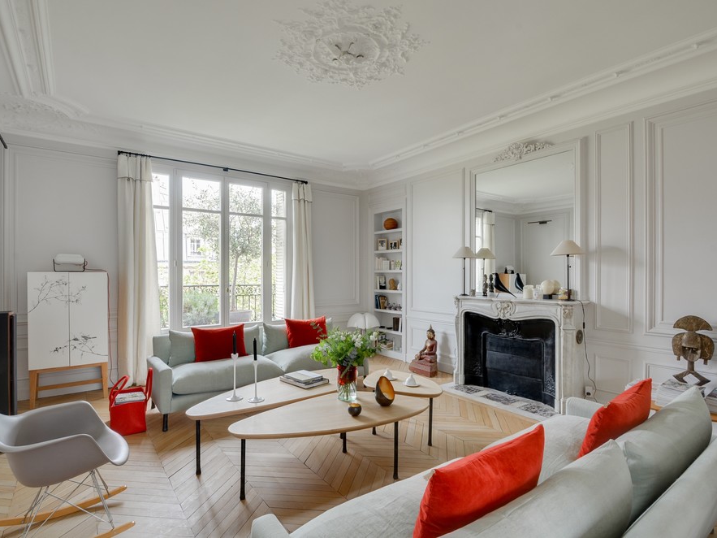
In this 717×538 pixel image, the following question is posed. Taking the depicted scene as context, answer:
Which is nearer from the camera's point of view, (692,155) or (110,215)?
(692,155)

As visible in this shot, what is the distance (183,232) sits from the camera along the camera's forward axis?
4.95m

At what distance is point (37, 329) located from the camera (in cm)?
386

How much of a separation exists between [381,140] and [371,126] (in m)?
0.48

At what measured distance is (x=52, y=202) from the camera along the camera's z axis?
4237mm

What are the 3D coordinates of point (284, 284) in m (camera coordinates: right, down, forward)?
(-1.08, 0.23, 5.71)

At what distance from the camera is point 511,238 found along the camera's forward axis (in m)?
4.30

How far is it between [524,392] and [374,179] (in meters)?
3.81

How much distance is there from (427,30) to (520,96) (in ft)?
4.47

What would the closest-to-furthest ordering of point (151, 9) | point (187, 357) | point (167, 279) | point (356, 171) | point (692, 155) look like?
1. point (151, 9)
2. point (692, 155)
3. point (187, 357)
4. point (167, 279)
5. point (356, 171)

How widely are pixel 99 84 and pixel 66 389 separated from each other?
3.16 metres

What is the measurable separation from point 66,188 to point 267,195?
2290 millimetres

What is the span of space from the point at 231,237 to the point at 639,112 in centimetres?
471

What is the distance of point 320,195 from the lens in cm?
610

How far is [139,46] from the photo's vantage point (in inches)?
110

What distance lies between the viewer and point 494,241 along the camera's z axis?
175 inches

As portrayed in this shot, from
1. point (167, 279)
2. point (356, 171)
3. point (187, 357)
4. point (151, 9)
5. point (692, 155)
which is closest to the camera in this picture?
point (151, 9)

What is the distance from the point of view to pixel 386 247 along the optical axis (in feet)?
20.2

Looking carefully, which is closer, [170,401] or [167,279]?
[170,401]

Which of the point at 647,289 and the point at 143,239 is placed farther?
the point at 143,239

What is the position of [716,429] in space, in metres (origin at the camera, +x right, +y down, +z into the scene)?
(2.75, 1.23, 2.91)

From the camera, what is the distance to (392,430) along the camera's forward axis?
3347 millimetres

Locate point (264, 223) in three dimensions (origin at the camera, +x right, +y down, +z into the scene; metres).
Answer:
(-1.34, -0.64, 5.56)
